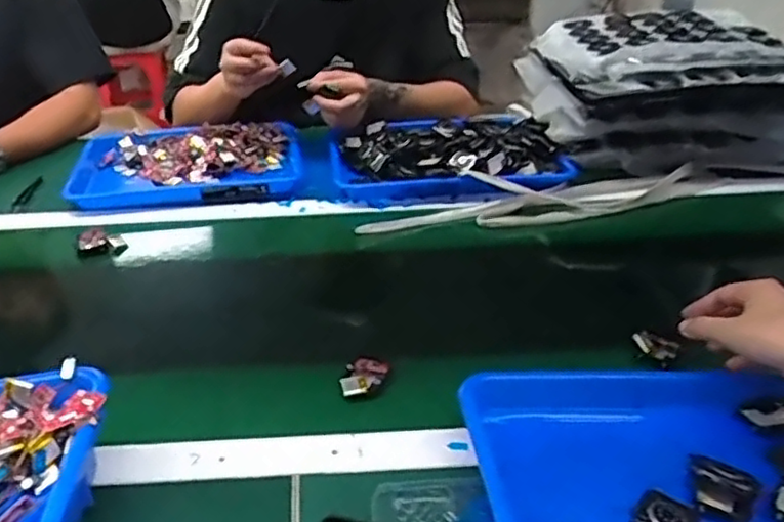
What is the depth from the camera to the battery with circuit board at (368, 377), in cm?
61.7
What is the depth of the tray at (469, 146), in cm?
90.2
